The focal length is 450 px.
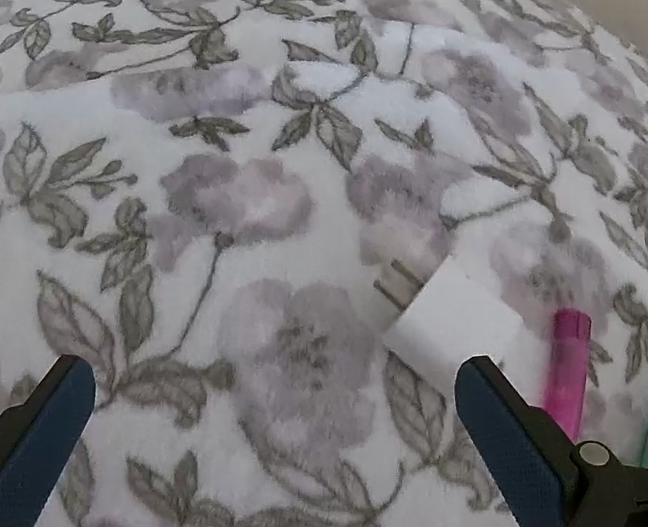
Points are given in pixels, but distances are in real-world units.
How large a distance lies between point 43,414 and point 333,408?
0.378 feet

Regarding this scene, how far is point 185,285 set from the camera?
17.8cm

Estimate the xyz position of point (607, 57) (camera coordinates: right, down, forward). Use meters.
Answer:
(0.242, -0.163, 0.287)

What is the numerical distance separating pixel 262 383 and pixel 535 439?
0.113 meters

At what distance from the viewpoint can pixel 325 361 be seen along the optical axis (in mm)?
176

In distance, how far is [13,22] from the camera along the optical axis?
0.731ft

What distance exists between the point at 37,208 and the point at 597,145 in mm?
319

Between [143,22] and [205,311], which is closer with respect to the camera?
[205,311]

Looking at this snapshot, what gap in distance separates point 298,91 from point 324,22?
6.7 cm

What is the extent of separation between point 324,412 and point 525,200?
0.140 meters

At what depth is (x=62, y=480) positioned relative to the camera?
0.140 meters

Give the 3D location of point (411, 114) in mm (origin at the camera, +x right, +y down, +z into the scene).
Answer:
(47, -76, 219)

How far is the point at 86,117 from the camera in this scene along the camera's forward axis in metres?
0.192

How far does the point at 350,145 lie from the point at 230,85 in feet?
0.219

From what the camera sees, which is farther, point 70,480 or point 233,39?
point 233,39

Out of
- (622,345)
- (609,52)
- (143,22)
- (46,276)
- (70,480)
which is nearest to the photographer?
(70,480)

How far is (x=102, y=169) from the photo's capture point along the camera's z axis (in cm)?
19.1

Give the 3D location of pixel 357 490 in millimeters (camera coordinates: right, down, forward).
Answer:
(15, 89, 159)

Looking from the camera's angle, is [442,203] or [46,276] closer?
[46,276]

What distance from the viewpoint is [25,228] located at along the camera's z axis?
17.4 cm

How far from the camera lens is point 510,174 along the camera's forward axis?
22.1cm

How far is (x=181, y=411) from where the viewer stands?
160 mm

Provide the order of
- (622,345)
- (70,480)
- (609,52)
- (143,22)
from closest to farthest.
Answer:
(70,480) < (622,345) < (143,22) < (609,52)
